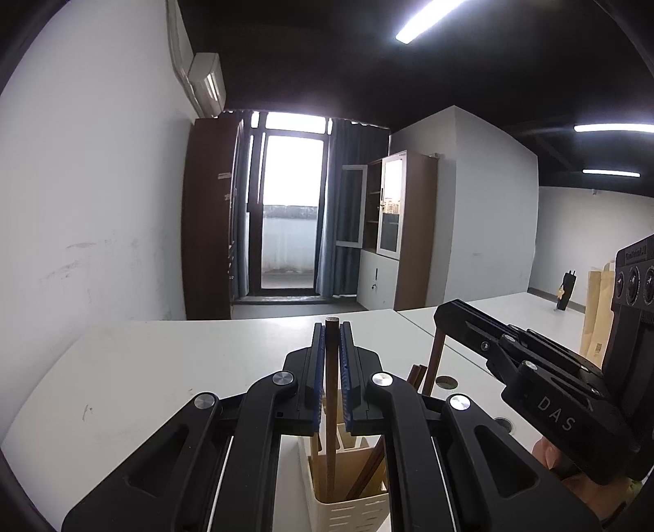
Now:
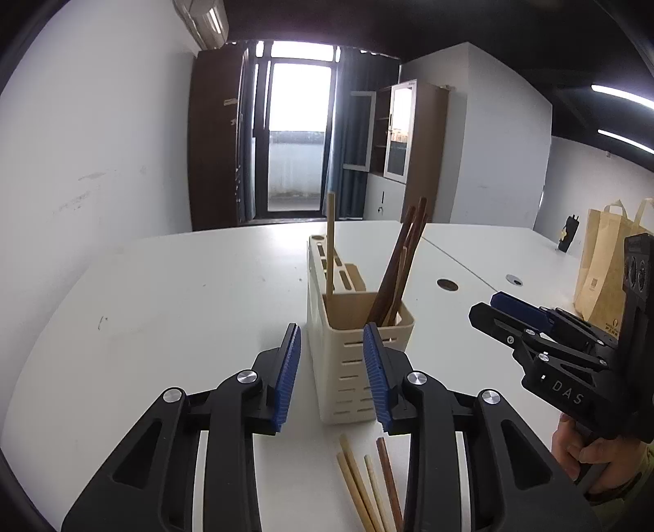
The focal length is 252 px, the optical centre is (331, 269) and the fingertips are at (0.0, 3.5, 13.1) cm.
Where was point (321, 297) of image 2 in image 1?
[307, 459]
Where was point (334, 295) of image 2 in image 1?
[320, 457]
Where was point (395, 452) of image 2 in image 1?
out of view
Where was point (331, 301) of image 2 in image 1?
[317, 464]
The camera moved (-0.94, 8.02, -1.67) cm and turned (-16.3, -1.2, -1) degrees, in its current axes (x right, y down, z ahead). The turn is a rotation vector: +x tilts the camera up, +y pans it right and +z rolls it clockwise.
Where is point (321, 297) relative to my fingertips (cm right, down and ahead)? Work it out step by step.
Same point in image 1: (307, 459)
Lens distortion: too large to triangulate
Estimated depth ≈ 22.7 cm
Right of the camera = (x - centre x) · depth / focal length = (321 - 331) · 22.7 / 252 = -0.9 cm
Down from the camera = (y - centre y) · depth / focal length = (297 - 269) · 22.7 / 252 = 2.5 cm
Offset = (right, down, depth) - fingertips = (-0.9, 2.5, 22.7) - (0.0, 3.5, 13.1) = (-0.9, -1.0, 9.6) cm
Between the fingers? no
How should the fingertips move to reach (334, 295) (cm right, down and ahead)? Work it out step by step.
Same point in image 1: (320, 457)
Lens distortion: too large to triangulate
Estimated depth ≈ 22.6 cm
Right of the camera = (x - centre x) · depth / focal length = (334 - 331) · 22.6 / 252 = 0.3 cm
Down from the camera = (y - centre y) · depth / focal length = (295 - 269) · 22.6 / 252 = 2.3 cm
Offset = (right, down, depth) - fingertips = (0.3, 2.3, 22.6) - (0.0, 3.5, 13.1) = (0.3, -1.2, 9.5) cm
Between the fingers? no
